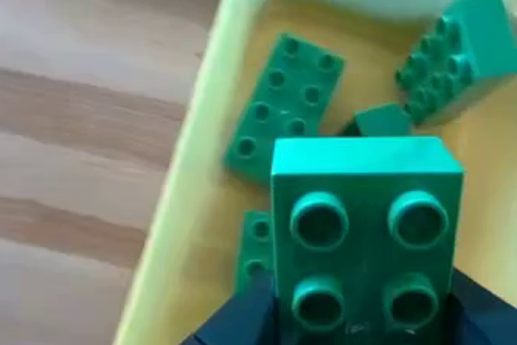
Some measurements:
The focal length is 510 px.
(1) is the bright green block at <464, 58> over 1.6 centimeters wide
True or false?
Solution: true
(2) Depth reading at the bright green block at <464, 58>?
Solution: 19 centimeters
